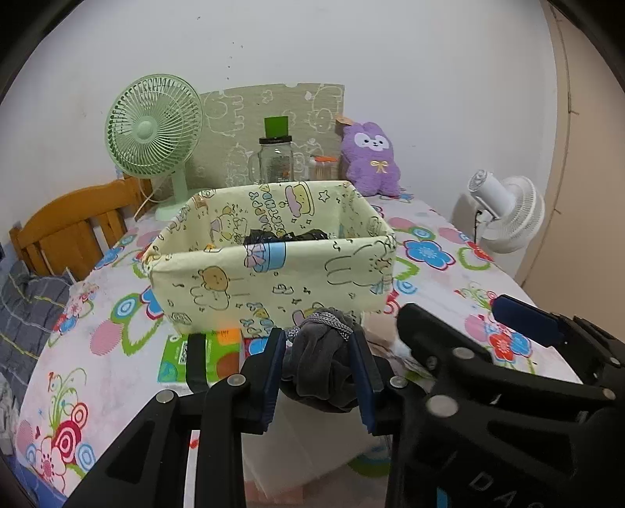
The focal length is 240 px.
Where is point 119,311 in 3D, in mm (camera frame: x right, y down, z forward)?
(-252, 50, 232)

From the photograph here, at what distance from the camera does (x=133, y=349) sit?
0.191 metres

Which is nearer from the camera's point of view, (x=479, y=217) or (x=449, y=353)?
(x=449, y=353)

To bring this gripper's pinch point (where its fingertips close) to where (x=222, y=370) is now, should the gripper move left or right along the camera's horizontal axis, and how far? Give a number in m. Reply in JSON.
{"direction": "left", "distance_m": 0.069}

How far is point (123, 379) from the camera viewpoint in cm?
16.0

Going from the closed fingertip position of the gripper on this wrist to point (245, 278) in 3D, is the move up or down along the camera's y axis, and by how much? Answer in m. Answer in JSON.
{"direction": "up", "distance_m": 0.031}

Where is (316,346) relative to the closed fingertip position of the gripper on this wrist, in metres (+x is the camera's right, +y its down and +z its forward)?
(0.001, -0.001, -0.023)

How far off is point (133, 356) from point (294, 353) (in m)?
0.198

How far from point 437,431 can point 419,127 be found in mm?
777

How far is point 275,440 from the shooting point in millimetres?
139

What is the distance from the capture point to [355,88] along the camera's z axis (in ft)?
1.639

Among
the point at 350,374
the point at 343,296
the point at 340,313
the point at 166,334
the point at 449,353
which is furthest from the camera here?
the point at 166,334

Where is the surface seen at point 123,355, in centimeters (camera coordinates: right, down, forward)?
(-20.2, 8.7, 18.2)

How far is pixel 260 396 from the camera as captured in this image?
0.229 feet

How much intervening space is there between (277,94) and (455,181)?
2.109 ft

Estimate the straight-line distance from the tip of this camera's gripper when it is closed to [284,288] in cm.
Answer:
5.6

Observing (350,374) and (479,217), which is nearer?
(350,374)

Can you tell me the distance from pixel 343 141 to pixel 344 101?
0.422ft

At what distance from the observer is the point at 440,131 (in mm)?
589

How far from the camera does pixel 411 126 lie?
22.73 inches

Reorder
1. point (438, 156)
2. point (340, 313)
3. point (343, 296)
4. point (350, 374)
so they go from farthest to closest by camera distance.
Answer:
point (438, 156), point (343, 296), point (340, 313), point (350, 374)

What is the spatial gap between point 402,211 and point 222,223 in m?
0.354

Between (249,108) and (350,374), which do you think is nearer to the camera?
(350,374)

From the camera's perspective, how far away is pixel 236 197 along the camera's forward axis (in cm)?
27.0

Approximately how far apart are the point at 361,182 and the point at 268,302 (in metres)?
0.432

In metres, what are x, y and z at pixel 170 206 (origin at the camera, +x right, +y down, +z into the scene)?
(-0.335, -0.155, 0.471)

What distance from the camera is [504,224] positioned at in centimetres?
56.5
